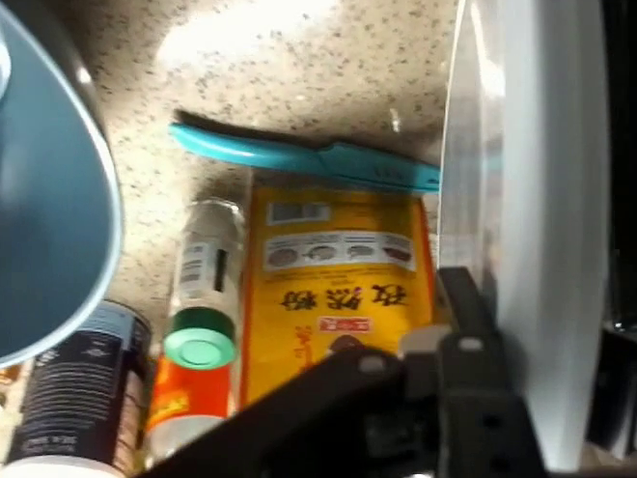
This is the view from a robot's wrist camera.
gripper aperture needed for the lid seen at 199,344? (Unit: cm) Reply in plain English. A gripper closing on the lid seen at 199,344 needs an opening of about 4.0 cm.
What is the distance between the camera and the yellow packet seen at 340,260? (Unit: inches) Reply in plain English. Seen from the camera, the yellow packet seen at 340,260 lies at a depth of 17.1 in.
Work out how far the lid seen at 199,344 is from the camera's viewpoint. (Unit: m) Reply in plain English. The camera sees the lid seen at 199,344 at a depth of 0.408 m.
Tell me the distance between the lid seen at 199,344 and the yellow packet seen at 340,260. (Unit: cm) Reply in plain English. The lid seen at 199,344 and the yellow packet seen at 340,260 are 9.7 cm apart.
